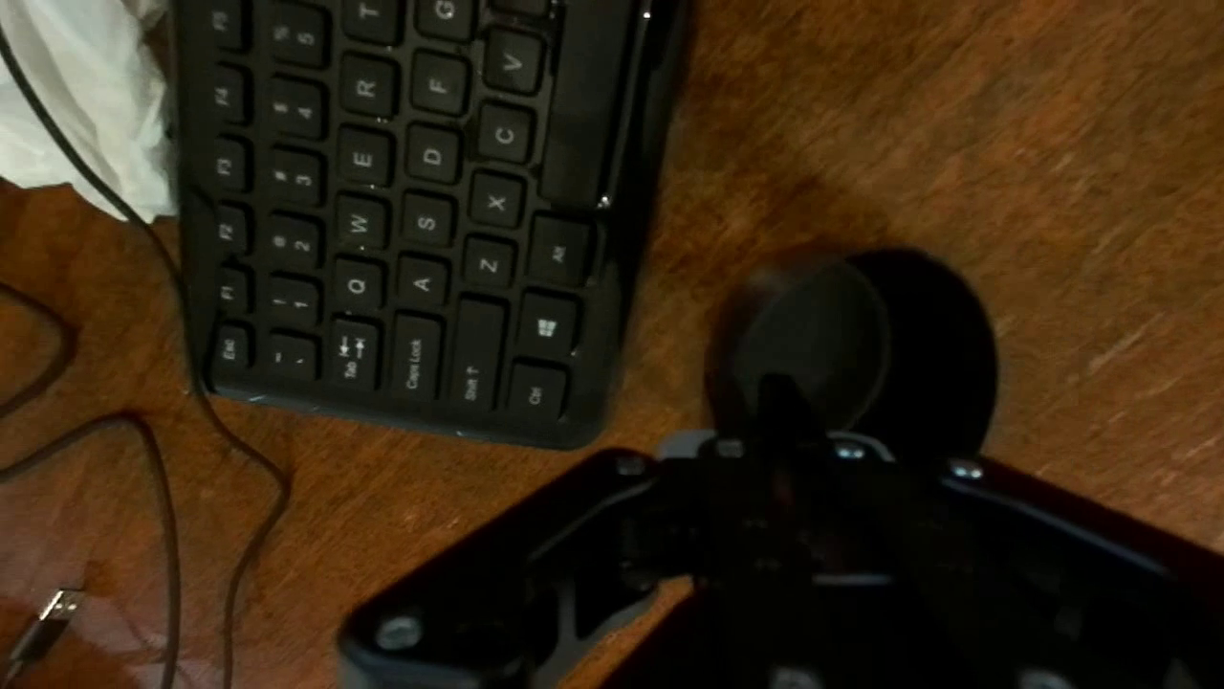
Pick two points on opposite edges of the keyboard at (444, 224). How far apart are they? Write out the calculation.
Physical size ~ 13.8 cm
Opposite edges: (181, 224), (648, 224)
Apparent size = 648 - 181 = 467 px
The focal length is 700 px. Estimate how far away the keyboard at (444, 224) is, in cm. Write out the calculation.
Depth = focal length * physical size / apparent size = 700 * 13.8 / 467 = 20.7 cm
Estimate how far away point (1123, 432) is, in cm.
23.2
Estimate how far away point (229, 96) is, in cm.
19.1
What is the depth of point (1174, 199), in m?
0.203
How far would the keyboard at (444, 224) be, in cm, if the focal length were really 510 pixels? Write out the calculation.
Depth = focal length * physical size / apparent size = 510 * 13.8 / 467 = 15.1 cm
